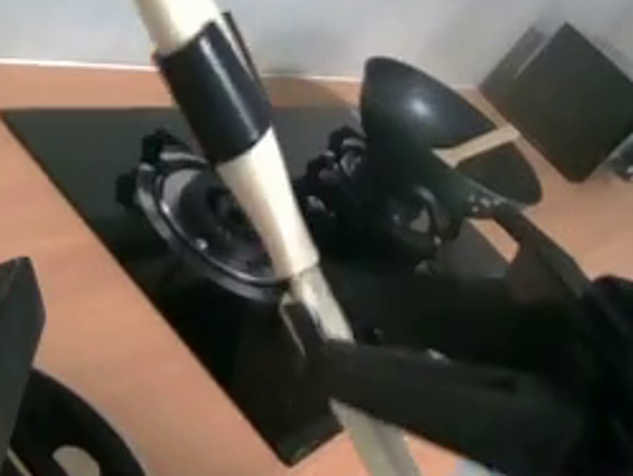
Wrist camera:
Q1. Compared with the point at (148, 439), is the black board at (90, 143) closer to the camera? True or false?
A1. false

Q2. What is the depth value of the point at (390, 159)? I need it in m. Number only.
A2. 0.921

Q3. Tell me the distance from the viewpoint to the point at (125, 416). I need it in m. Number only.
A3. 0.587

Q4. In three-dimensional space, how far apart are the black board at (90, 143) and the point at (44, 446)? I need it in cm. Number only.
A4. 56.4

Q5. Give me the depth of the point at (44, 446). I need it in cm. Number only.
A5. 28.3

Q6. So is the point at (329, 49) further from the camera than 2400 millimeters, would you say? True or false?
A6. false

